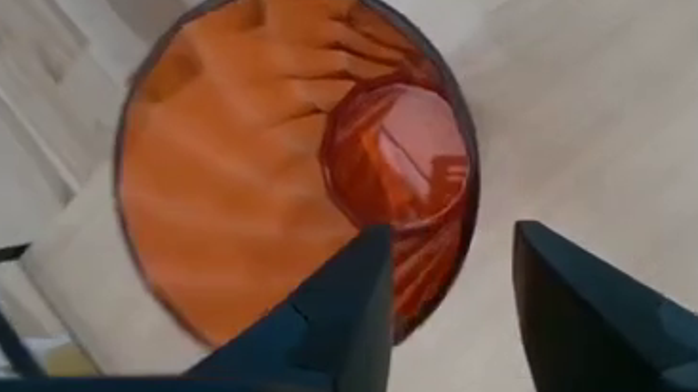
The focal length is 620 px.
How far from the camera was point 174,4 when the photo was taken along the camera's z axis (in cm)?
44.3

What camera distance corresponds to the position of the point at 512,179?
0.773 ft

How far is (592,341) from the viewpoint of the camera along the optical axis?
0.072 metres

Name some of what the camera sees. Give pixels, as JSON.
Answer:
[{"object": "red cup", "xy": [280, 160]}]

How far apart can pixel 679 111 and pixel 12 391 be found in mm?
227

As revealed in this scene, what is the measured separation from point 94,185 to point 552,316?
0.262 metres

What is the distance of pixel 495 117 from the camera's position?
23.5 centimetres

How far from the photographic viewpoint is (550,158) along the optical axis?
230 mm

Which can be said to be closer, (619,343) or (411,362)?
(619,343)

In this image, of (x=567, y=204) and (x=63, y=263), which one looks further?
(x=63, y=263)

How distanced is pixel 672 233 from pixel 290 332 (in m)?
0.195

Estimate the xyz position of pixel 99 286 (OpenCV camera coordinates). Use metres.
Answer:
(-0.117, 0.042, 0.306)

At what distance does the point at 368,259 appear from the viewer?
8.8 centimetres

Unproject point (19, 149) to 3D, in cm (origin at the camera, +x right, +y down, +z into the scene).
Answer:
(-25.5, -3.8, 49.9)

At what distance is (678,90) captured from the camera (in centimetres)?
21.2

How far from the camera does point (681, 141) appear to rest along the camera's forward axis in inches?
8.39

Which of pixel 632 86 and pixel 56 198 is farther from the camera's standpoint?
pixel 56 198

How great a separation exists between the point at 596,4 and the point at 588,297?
17.8cm
